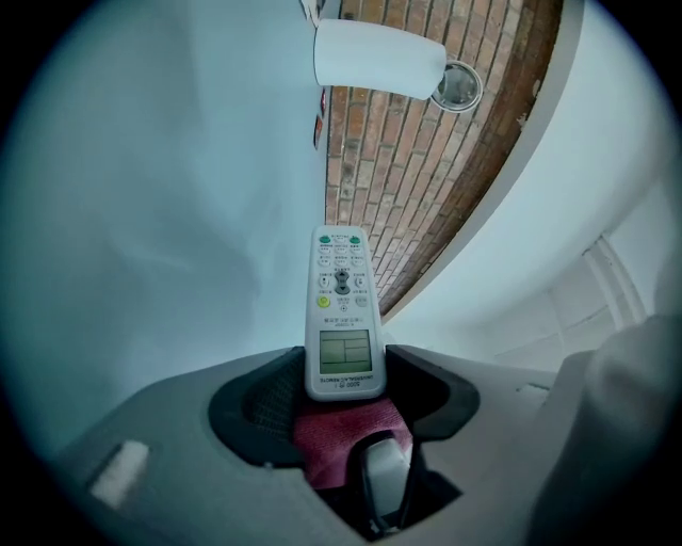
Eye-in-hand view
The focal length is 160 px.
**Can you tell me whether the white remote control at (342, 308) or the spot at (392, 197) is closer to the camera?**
the white remote control at (342, 308)

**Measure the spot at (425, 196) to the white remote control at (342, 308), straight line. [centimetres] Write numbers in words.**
sixty-nine centimetres

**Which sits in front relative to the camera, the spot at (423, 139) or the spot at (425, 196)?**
the spot at (423, 139)

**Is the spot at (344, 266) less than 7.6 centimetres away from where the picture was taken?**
no

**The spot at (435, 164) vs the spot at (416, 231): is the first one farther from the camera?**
no

